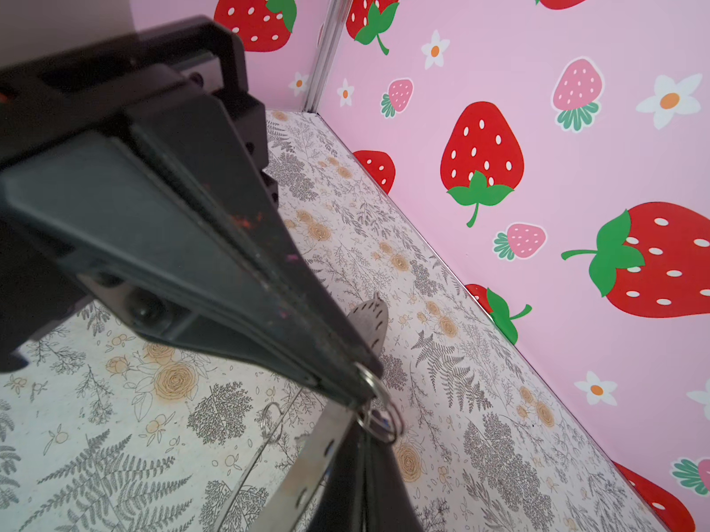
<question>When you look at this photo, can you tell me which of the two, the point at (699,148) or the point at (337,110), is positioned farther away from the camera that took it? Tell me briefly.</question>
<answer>Probably the point at (337,110).</answer>
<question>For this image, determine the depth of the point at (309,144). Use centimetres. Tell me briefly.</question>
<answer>72.3 centimeters.</answer>
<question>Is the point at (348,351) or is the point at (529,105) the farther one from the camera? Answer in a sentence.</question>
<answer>I think the point at (529,105).</answer>
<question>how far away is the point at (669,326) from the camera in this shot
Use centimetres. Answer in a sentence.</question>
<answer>It's about 44.3 centimeters away.</answer>
